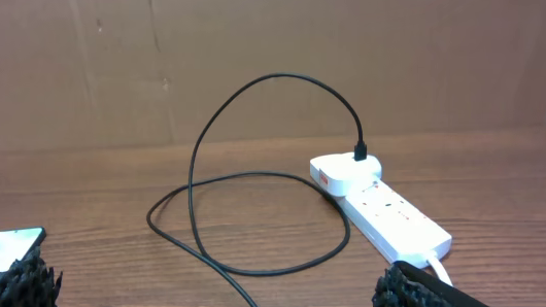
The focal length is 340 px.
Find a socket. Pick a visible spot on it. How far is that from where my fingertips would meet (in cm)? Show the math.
Where the fingertips would meet: at (223, 277), depth ~ 9.5 cm
Socket: at (382, 209), depth ~ 35.9 cm
Forward = object depth - fingertip depth = 35.9 - 9.5 = 26.4 cm
Right of the fingertips ~ 17.1 cm
Down from the fingertips ~ 2.5 cm
Total distance = sqrt(forward**2 + right**2 + down**2) = sqrt(26.4**2 + 17.1**2 + 2.5**2) = 31.6 cm
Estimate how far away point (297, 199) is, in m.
0.438
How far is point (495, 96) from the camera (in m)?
0.554
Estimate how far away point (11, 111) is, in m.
0.662
